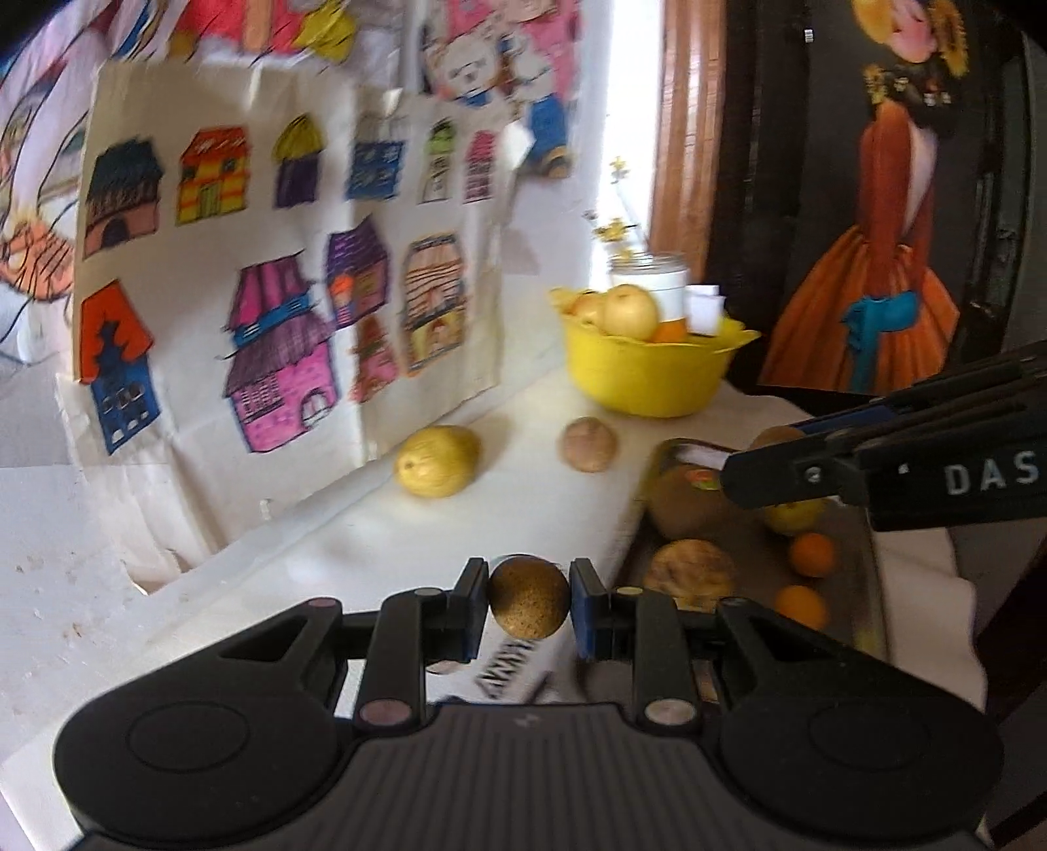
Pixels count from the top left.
Operator: Assuming identical actual sizes, which would cover more pixels: the small round fruit at [529, 592] or the brown round fruit at [587, 441]?
Robot: the small round fruit
Operator: With pixel rows counted downward from the top edge, which has the larger row number, the small round fruit at [529, 592] or the brown round fruit at [587, 441]?
Robot: the small round fruit
Operator: In a top-to-bottom list of what's in the photo, would the brown round fruit at [587, 441] be placed after the small round fruit at [529, 592]?
Robot: no
